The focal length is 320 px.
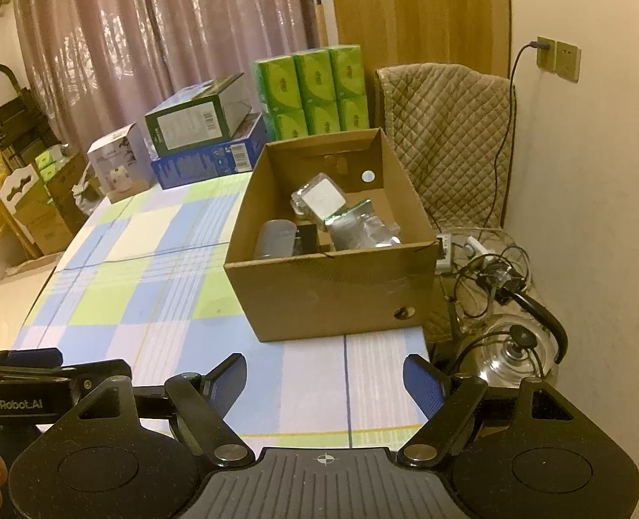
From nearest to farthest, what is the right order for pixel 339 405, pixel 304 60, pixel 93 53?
pixel 339 405 < pixel 304 60 < pixel 93 53

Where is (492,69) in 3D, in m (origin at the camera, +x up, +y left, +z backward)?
(0.572, -0.502, -0.733)

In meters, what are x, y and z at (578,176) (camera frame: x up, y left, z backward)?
(0.208, -0.598, -0.557)

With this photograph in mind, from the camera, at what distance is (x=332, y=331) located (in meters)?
0.382

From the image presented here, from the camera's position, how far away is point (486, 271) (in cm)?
81.7

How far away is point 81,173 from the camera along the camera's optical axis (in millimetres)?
1302

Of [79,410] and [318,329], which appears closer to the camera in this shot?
[79,410]

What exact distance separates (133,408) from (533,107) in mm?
992

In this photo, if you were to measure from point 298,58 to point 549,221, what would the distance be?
0.751 meters

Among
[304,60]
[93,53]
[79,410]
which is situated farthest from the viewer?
[93,53]

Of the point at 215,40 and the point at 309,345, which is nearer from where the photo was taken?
the point at 309,345

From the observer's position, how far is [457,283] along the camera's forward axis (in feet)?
2.661

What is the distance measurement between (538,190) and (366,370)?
75.7 centimetres

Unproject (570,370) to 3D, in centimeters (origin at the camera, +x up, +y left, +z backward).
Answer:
(-27.6, -65.4, -61.8)

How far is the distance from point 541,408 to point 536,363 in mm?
519

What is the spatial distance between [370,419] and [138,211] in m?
0.737

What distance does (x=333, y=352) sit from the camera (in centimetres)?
37.4

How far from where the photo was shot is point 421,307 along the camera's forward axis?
1.166 feet

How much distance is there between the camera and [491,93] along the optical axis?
2.422 ft

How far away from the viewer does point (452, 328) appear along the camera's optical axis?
60.9 centimetres

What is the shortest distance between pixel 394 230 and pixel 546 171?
556 mm

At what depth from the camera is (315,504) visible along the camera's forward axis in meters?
0.042

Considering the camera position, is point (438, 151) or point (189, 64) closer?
point (438, 151)
